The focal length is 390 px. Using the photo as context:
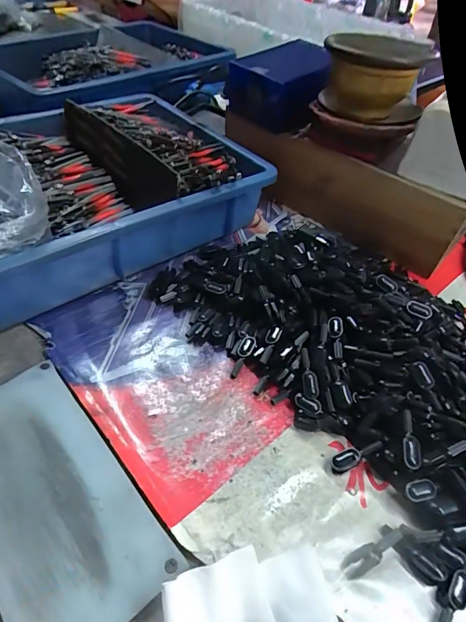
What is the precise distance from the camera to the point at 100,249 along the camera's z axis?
0.370 metres

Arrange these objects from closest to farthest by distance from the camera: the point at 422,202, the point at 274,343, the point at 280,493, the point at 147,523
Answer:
the point at 147,523 → the point at 280,493 → the point at 274,343 → the point at 422,202

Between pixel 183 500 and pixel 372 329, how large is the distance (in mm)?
209

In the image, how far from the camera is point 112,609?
0.739 feet

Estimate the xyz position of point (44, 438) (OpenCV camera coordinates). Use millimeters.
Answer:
(-142, 96, 293)

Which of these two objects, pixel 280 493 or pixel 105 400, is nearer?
pixel 280 493

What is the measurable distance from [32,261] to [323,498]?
30.0 cm

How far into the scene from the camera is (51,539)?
9.79 inches

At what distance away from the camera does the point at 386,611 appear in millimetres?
243

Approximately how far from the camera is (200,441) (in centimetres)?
30.8

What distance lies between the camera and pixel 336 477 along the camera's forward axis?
299 millimetres

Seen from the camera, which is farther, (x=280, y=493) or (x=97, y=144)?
(x=97, y=144)

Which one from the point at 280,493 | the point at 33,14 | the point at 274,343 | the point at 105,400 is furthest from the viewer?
the point at 33,14

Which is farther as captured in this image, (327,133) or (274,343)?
(327,133)

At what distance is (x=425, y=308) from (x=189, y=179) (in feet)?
0.904

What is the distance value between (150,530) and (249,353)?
6.50 inches

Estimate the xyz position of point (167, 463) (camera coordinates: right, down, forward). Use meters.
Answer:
(-0.049, 0.115, 0.293)

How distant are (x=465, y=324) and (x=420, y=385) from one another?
135 mm

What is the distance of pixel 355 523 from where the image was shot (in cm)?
27.8

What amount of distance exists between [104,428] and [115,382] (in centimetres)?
4.5

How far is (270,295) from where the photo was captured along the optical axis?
37.9 cm

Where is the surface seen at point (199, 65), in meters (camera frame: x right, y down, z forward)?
(-0.062, -0.457, 0.724)

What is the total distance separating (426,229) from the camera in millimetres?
439
